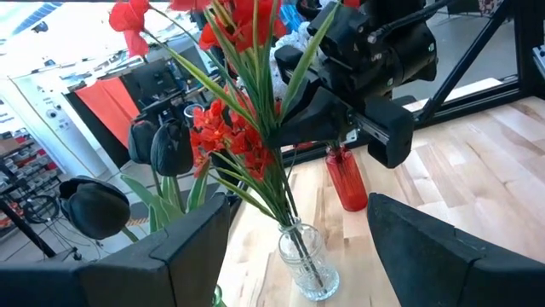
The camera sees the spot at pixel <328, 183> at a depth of 650 mm.
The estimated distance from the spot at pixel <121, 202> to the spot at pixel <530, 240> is 464 mm.
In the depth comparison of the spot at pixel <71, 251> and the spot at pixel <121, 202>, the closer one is the spot at pixel <121, 202>.
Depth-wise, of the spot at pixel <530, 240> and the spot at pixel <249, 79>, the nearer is the spot at pixel <249, 79>.
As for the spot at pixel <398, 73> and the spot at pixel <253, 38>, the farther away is the spot at pixel <398, 73>.
